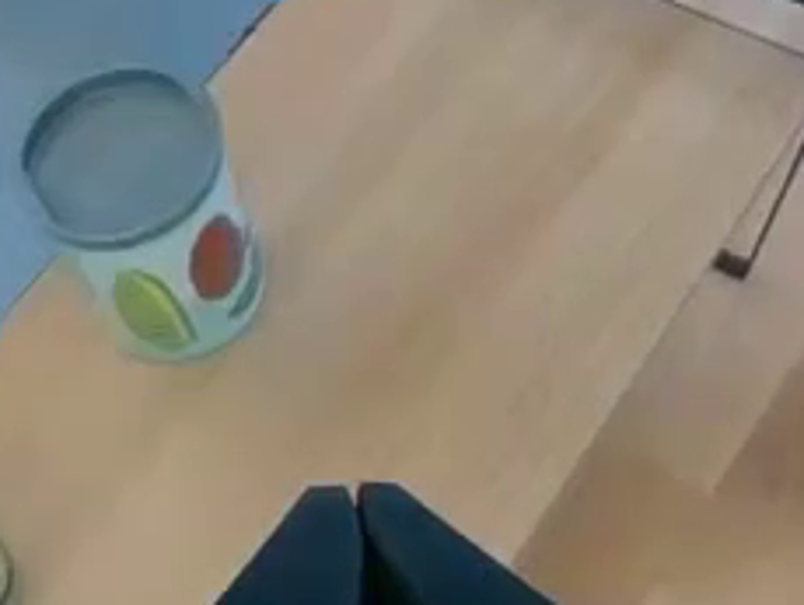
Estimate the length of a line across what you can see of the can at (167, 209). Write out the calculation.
Real span ~ 5.2 cm
Endpoints: (60, 245), (232, 188)
Span in pixels = sqrt((232 - 60)**2 + (245 - 188)**2) = 181 px
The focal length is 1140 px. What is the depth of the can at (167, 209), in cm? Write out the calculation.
Depth = focal length * real span / span in pixels = 1140 * 5.2 / 181 = 32.8 cm
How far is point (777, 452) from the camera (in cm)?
49.3
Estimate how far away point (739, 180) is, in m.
0.389
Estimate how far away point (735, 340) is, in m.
0.518
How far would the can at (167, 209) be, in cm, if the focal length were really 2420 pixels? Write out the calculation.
Depth = focal length * real span / span in pixels = 2420 * 5.2 / 181 = 69.5 cm
